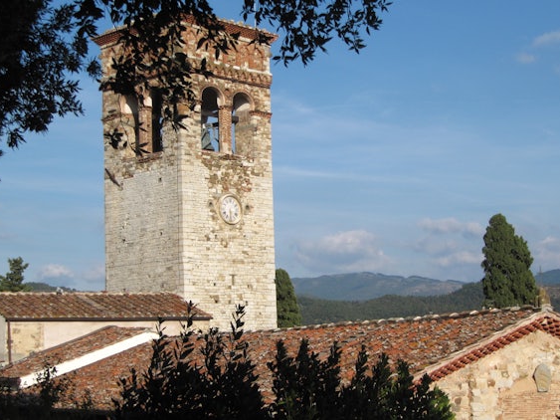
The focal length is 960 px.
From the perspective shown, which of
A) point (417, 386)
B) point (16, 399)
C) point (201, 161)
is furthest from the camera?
point (201, 161)

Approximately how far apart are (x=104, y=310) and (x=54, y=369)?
33.5 ft

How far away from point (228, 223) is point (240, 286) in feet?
5.55

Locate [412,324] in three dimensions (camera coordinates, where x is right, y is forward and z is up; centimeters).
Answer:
(230, 1661, -200)

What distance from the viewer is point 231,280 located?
25.2 m

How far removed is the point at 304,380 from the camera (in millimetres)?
7060

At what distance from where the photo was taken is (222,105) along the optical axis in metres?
25.7

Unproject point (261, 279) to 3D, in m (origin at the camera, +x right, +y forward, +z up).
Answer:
(-0.51, 25.81, -1.87)

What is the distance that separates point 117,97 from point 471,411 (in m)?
15.0

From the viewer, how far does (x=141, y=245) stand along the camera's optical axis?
82.9 feet

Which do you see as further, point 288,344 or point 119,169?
point 119,169

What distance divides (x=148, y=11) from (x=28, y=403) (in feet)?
26.2

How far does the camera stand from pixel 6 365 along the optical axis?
2104cm

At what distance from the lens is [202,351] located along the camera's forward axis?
7.04 metres

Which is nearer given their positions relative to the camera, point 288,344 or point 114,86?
point 114,86

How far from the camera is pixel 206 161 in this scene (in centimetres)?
2519

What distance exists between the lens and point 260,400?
6.85 meters

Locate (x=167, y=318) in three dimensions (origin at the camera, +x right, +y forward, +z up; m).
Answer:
(-2.69, 22.95, -2.61)

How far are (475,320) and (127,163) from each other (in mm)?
12790

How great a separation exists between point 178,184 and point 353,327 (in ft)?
28.1

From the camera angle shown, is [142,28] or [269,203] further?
[269,203]

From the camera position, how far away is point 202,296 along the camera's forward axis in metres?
24.5

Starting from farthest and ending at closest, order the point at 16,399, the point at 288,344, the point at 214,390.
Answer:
the point at 288,344
the point at 16,399
the point at 214,390
